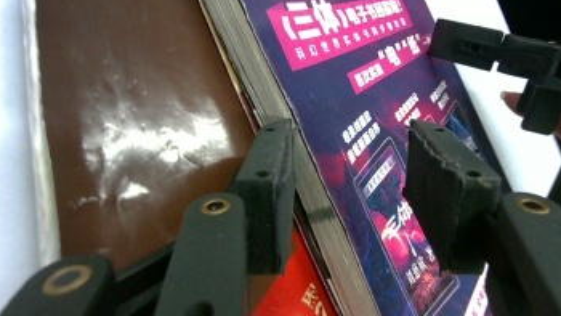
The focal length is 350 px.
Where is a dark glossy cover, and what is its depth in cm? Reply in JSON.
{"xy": [137, 82], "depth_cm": 9.8}
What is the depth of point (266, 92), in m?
0.11
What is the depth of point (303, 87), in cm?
13.8
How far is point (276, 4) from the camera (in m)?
0.13
